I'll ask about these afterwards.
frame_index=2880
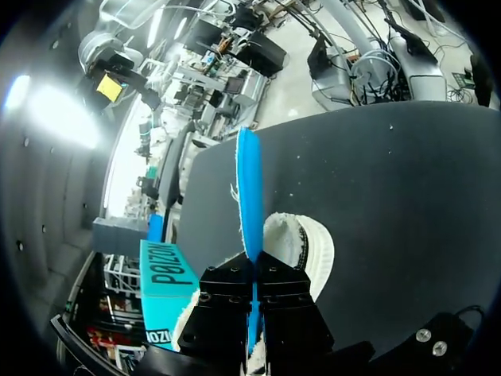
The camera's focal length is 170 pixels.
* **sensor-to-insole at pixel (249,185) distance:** 11.1 cm.
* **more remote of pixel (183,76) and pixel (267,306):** Pixel (183,76).
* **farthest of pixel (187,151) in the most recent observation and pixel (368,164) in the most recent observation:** Pixel (187,151) in the most recent observation.
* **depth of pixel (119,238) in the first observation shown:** 133.3 cm.
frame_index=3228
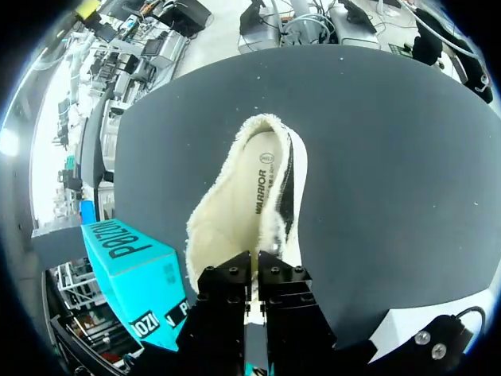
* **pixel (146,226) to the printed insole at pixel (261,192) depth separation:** 19.0 cm.
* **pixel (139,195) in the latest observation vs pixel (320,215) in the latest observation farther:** Pixel (139,195) in the latest observation.
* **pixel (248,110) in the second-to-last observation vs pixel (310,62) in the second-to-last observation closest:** Pixel (310,62) in the second-to-last observation.
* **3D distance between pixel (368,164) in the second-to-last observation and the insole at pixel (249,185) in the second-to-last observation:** 12.2 cm.
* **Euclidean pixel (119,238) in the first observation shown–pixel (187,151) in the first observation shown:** 122.9 cm.
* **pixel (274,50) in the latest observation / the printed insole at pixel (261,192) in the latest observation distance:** 22.2 cm.
